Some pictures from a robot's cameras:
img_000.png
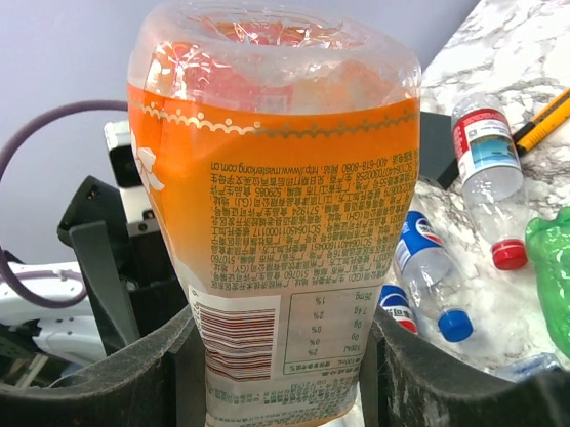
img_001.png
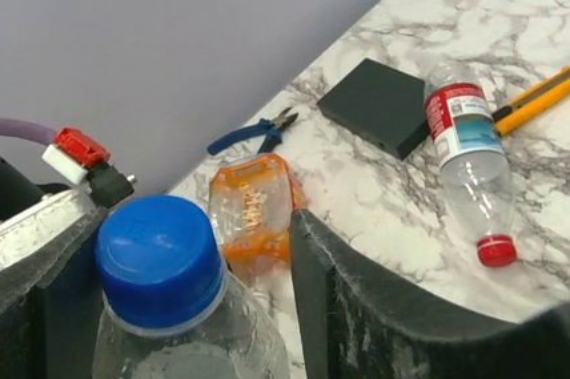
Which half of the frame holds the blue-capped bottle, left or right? left
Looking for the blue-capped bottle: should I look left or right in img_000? right
